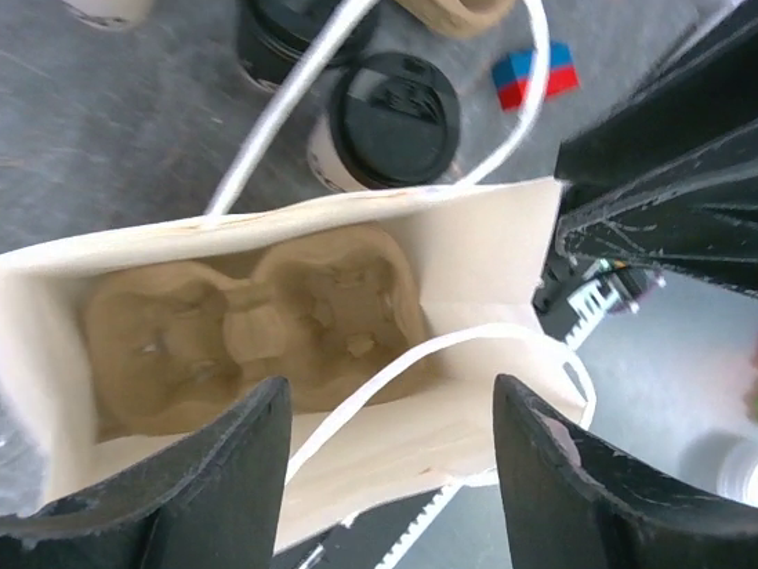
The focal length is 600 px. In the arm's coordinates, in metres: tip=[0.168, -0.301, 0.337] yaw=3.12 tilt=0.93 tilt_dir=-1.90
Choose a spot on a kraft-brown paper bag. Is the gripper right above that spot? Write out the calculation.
Kraft-brown paper bag: at (385, 466)
Going straight down, the gripper lands at: (250, 344)
Offset right in the picture: about 0.032 m
Offset up in the picture: about -0.042 m
Picture right, in the arm's axes = (cos(yaw), sin(yaw)) = (cos(3.12), sin(3.12)) = (-1.000, 0.022)
Picture up, in the arm's axes = (-sin(yaw), cos(yaw)) = (-0.022, -1.000)
Move = offset right * picture right + offset up * picture up = 0.032 * (-1.000, 0.022) + (-0.042) * (-0.022, -1.000) = (-0.031, 0.043) m
Goal = tip + move = (0.168, -0.301) + (-0.031, 0.043) = (0.137, -0.258) m
Distance to move = sqrt((-0.031)^2 + 0.043^2) = 0.053 m
Lined up (within 0.02 m)? 0.053 >= 0.02, so no
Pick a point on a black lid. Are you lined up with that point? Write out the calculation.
Black lid: at (394, 112)
Going straight down, the gripper lands at: (250, 344)
Offset right in the picture: about 0.086 m
Offset up in the picture: about 0.144 m
Picture right, in the arm's axes = (cos(yaw), sin(yaw)) = (cos(3.12), sin(3.12)) = (-1.000, 0.022)
Picture up, in the arm's axes = (-sin(yaw), cos(yaw)) = (-0.022, -1.000)
Move = offset right * picture right + offset up * picture up = 0.086 * (-1.000, 0.022) + 0.144 * (-0.022, -1.000) = (-0.089, -0.142) m
Goal = tip + move = (0.168, -0.301) + (-0.089, -0.142) = (0.079, -0.443) m
Distance to move = sqrt((-0.089)^2 + (-0.142)^2) = 0.168 m
Lined up (within 0.02 m)? 0.168 >= 0.02, so no
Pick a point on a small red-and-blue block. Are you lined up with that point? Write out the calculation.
Small red-and-blue block: at (511, 71)
Going straight down, the gripper lands at: (250, 344)
Offset right in the picture: about 0.230 m
Offset up in the picture: about 0.224 m
Picture right, in the arm's axes = (cos(yaw), sin(yaw)) = (cos(3.12), sin(3.12)) = (-1.000, 0.022)
Picture up, in the arm's axes = (-sin(yaw), cos(yaw)) = (-0.022, -1.000)
Move = offset right * picture right + offset up * picture up = 0.230 * (-1.000, 0.022) + 0.224 * (-0.022, -1.000) = (-0.235, -0.219) m
Goal = tip + move = (0.168, -0.301) + (-0.235, -0.219) = (-0.067, -0.520) m
Distance to move = sqrt((-0.235)^2 + (-0.219)^2) = 0.321 m
Lined up (within 0.02 m)? 0.321 >= 0.02, so no
